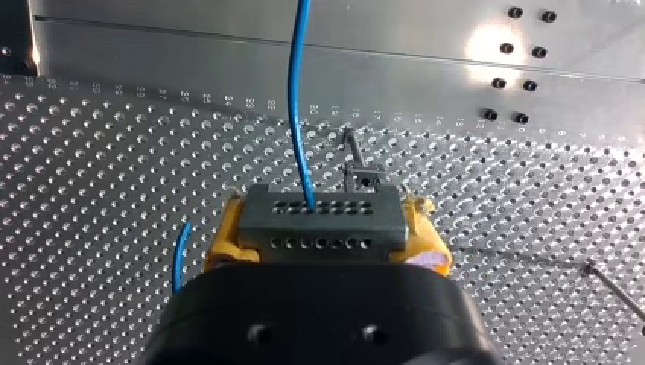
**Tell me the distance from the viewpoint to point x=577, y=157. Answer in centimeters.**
Approximately 46.9 cm.

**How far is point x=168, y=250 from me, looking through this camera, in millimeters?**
It's about 509 mm away.

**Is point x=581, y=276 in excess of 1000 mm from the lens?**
No.

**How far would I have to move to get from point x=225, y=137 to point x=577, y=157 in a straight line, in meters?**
It comes to 0.358 m.

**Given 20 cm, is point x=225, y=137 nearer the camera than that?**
No.

